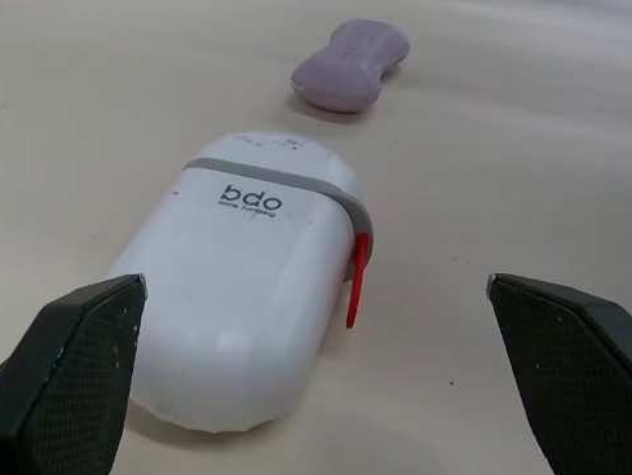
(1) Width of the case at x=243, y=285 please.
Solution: 6.1 cm.
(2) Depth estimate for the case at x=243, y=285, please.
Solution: 13.0 cm.
